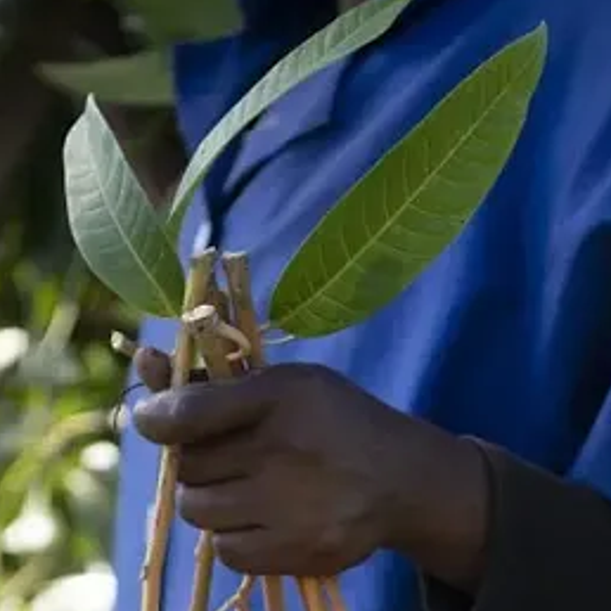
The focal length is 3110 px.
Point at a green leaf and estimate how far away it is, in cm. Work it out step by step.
Location: (410, 200)
Endpoints: (292, 332), (545, 29)
Size in pixels = sqrt((545 - 292)**2 + (332 - 29)**2) = 395 px
True size ~ 14.9 cm
Distance from the camera = focal length * true size / size in pixels = 3110 * 14.9 / 395 = 117.3 cm
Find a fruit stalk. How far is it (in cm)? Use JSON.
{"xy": [152, 607], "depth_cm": 114.0}
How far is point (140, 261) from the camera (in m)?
1.185
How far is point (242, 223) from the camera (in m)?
1.547
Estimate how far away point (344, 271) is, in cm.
118.6
